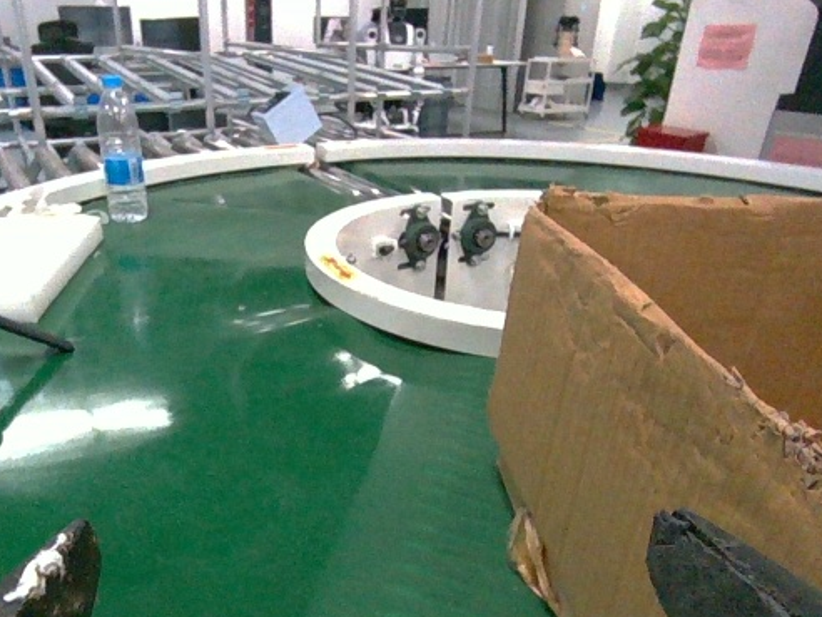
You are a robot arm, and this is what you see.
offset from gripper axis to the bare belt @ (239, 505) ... left: 0.06 m / down: 0.24 m
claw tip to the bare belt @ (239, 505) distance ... 0.38 m
